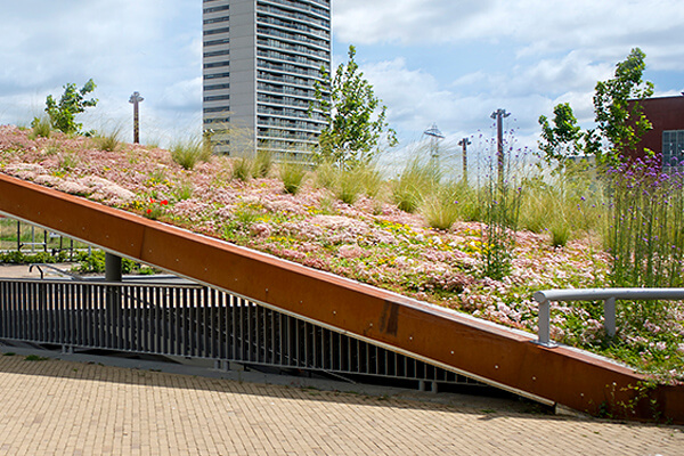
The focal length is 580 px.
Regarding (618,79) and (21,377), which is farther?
(618,79)

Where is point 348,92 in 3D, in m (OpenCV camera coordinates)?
(0.20, -4.26, 18.22)

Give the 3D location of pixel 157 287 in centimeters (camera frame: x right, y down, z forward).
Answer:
(-228, 74, 717)

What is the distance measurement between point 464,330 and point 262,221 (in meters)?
3.44

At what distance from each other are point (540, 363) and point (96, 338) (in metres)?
5.59

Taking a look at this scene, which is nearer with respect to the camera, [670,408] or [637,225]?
[670,408]

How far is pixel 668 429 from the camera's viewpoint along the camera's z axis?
4359mm

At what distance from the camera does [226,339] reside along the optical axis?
6.81 metres

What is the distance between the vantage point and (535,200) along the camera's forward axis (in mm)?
9383

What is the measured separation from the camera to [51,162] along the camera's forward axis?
9375 millimetres

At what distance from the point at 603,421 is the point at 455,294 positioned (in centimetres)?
189

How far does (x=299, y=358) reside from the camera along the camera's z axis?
6.51 meters

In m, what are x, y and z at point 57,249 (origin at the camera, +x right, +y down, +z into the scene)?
(-11.37, 0.84, 23.12)

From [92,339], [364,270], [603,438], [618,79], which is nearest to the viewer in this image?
[603,438]

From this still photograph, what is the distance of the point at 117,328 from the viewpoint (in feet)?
24.5

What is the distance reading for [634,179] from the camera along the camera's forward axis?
20.9 feet

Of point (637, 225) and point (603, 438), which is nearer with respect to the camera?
point (603, 438)

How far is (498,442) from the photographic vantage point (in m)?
4.16

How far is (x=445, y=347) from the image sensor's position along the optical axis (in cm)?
534

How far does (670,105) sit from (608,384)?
29051 mm

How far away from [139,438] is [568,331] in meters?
3.79

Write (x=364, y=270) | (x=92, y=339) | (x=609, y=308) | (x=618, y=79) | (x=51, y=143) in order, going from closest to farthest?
(x=609, y=308) < (x=364, y=270) < (x=92, y=339) < (x=51, y=143) < (x=618, y=79)

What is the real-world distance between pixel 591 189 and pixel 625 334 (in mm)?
5324
